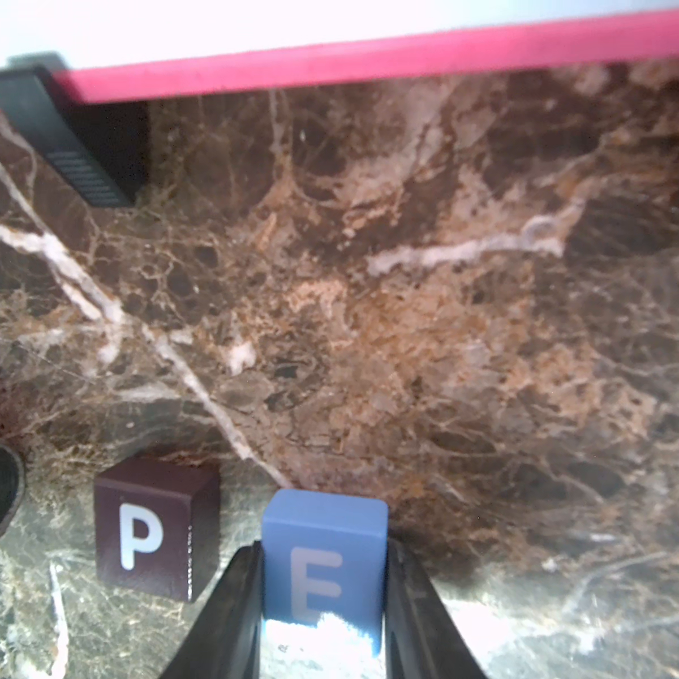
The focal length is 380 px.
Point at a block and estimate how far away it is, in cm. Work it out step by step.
Pixel: (158, 501)
Opposite edges: (95, 528), (219, 530)
Size in the image = √((219 - 95)² + (530 - 528)²) = 124 px
Real size ≈ 3.3 cm
Distance = focal length · real size / size in the image = 380 · 3.3 / 124 = 10.1 cm
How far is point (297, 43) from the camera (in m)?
0.06
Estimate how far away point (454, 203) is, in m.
0.09
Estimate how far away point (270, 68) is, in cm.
6.8
